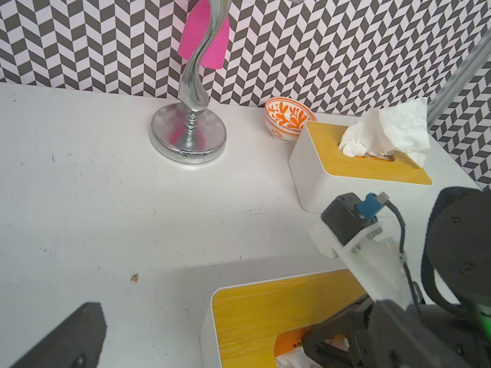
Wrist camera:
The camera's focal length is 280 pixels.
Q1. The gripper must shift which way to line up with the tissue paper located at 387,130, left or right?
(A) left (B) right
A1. B

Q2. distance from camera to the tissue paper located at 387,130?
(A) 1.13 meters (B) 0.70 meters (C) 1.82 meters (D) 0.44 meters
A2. D

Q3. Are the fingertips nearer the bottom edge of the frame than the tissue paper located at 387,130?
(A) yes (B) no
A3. A

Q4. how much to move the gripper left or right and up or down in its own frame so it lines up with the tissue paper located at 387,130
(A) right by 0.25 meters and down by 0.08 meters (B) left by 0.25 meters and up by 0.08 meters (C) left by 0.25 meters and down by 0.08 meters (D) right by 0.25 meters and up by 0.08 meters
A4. A

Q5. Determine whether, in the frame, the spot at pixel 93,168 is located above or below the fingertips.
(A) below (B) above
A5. B

